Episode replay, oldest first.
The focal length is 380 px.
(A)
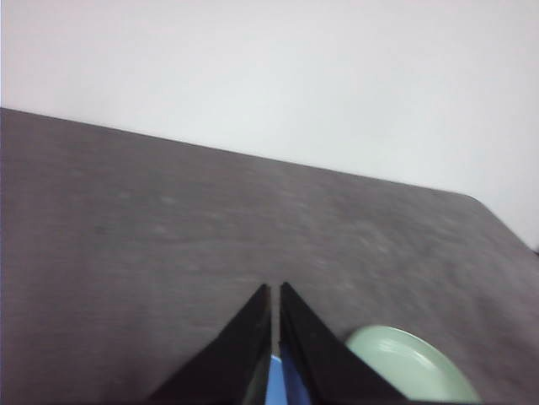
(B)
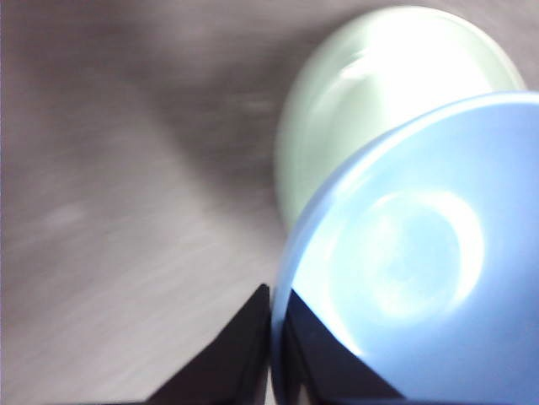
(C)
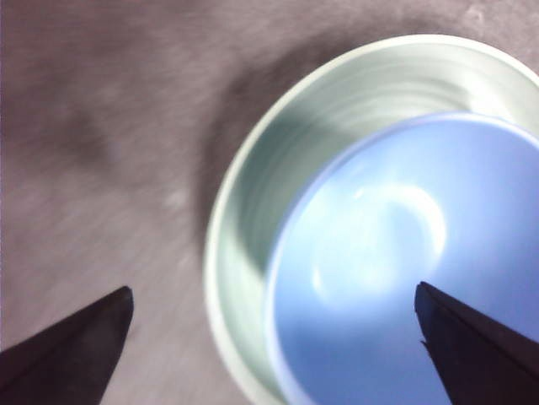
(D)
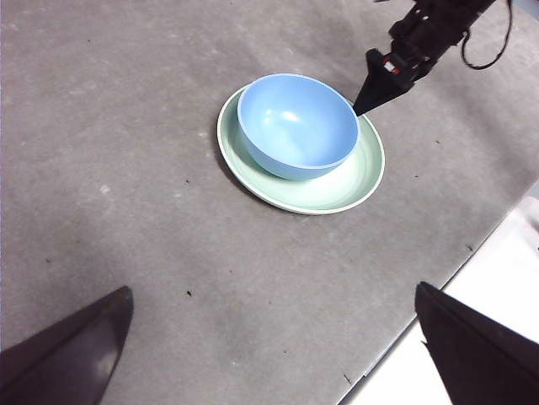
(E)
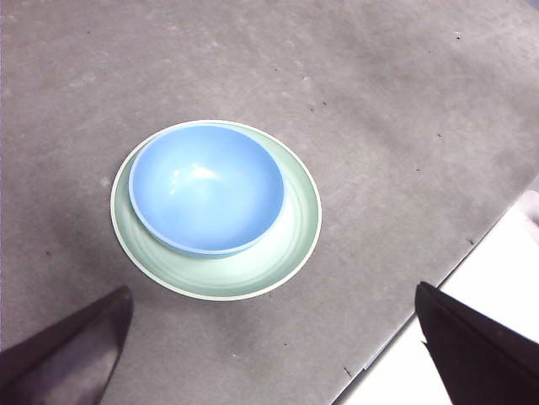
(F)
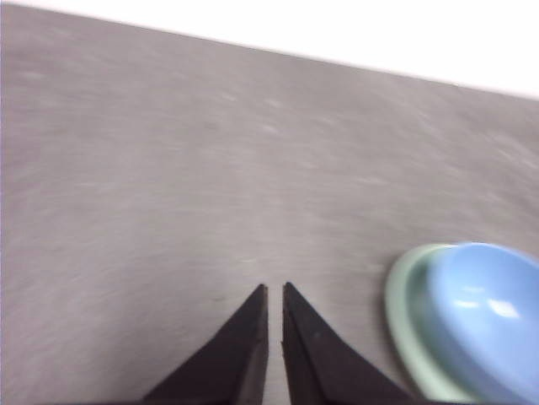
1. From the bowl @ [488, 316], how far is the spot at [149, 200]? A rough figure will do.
about 32 cm
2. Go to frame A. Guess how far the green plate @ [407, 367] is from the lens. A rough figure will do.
about 51 cm
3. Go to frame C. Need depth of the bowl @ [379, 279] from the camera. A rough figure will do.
about 20 cm
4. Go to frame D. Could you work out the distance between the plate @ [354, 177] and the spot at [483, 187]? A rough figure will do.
about 18 cm
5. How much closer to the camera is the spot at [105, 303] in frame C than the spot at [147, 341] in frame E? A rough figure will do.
21 cm
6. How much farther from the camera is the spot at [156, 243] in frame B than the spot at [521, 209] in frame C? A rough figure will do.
6 cm
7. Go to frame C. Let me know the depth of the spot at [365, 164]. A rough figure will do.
about 18 cm
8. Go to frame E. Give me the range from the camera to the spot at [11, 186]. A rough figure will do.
about 36 cm
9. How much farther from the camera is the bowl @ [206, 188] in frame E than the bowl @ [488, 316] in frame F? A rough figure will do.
6 cm
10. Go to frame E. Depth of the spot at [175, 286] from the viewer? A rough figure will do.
about 33 cm
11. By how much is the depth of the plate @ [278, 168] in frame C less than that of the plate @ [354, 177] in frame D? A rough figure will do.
28 cm
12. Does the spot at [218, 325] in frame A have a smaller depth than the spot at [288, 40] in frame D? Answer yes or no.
yes
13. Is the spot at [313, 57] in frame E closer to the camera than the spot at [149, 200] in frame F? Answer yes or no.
no
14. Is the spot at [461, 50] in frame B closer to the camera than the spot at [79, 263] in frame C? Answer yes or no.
no
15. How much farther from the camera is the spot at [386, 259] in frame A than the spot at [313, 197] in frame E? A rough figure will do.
31 cm
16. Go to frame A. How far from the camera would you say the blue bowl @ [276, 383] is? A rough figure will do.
about 39 cm
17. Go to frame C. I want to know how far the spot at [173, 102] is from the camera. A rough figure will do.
about 17 cm
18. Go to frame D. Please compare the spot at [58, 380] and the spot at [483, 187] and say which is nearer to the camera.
the spot at [58, 380]
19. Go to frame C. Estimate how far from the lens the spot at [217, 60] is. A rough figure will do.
about 17 cm
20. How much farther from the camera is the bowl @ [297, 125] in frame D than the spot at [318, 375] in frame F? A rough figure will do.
40 cm
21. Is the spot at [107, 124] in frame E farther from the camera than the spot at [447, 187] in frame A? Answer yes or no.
no
